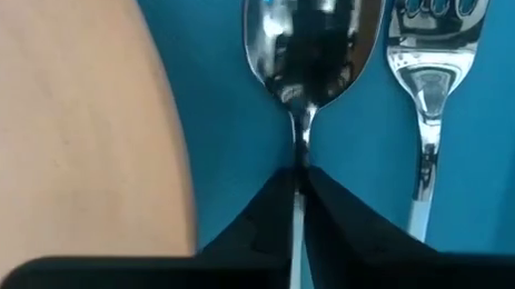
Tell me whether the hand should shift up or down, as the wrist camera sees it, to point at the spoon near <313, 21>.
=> Up.
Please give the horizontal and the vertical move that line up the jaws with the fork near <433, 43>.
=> Right: 37 millimetres, up: 42 millimetres.
